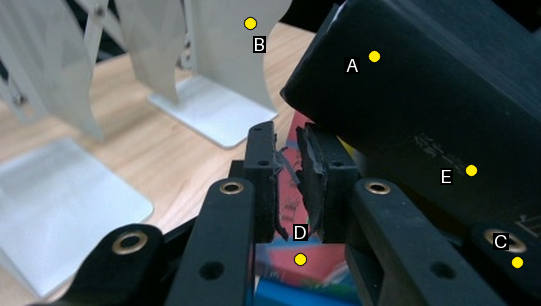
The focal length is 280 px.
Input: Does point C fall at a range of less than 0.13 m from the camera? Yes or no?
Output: yes
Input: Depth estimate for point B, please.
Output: 0.280 m
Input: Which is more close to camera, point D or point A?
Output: point A
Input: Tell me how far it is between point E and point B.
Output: 0.250 m
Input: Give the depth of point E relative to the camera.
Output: 0.089 m
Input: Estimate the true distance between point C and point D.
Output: 0.104 m
